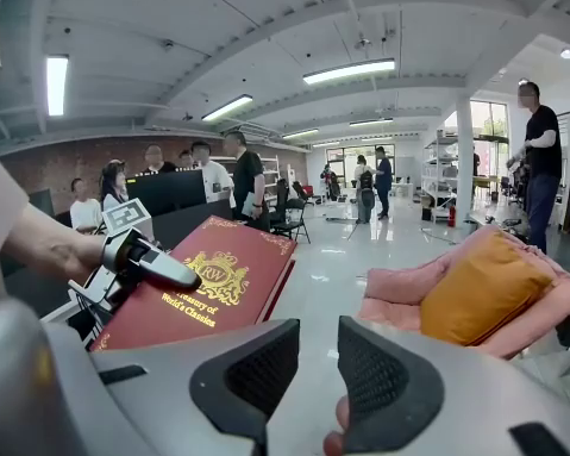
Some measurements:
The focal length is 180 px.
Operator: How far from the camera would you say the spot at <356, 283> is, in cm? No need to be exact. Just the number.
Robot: 177
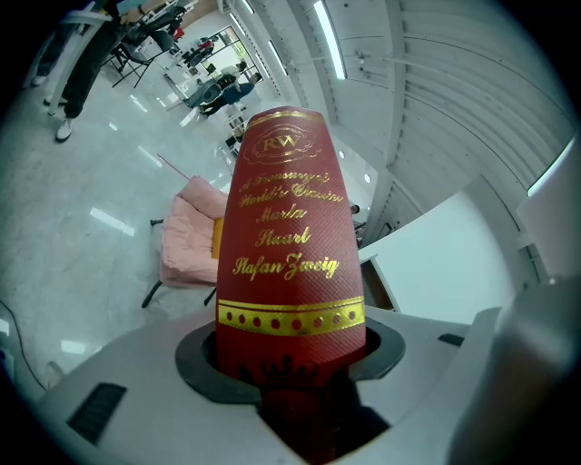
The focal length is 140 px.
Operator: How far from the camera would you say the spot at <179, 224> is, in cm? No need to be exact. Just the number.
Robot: 62
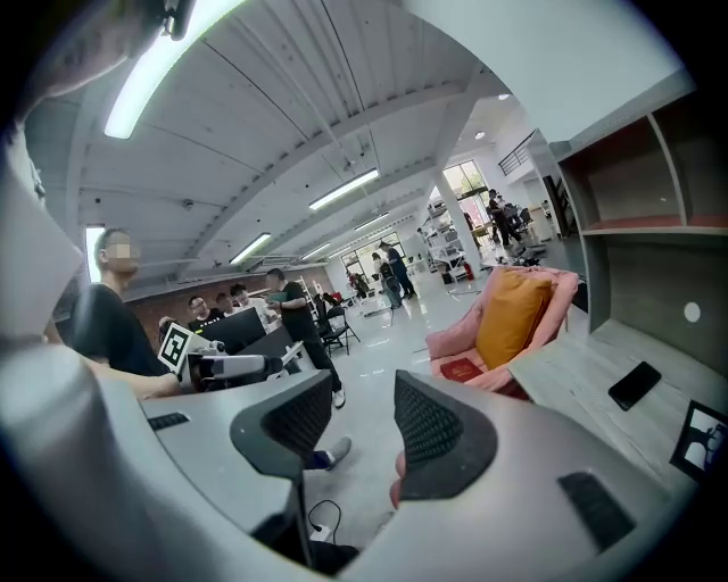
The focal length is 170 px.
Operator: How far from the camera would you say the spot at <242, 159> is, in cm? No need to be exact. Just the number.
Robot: 142
